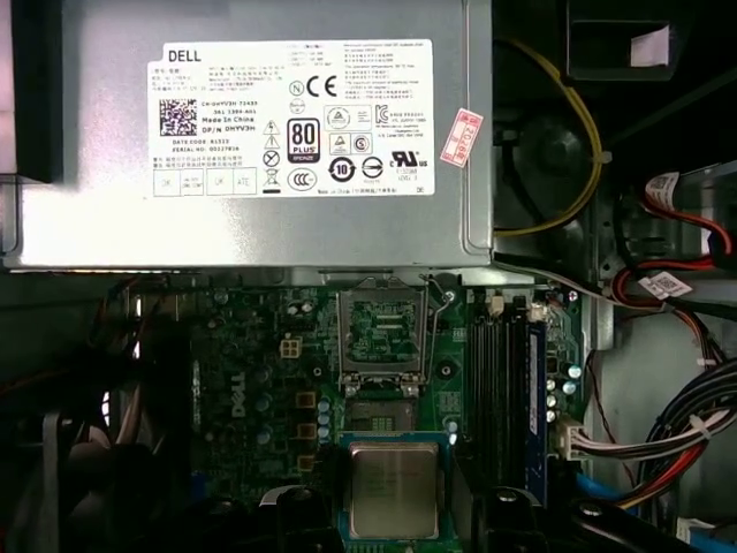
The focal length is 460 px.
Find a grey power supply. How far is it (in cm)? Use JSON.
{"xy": [248, 138], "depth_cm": 12.3}
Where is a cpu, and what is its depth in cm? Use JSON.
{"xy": [394, 490], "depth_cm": 15.1}
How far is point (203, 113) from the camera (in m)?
0.123
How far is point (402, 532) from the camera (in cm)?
15.1
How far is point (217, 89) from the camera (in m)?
0.123
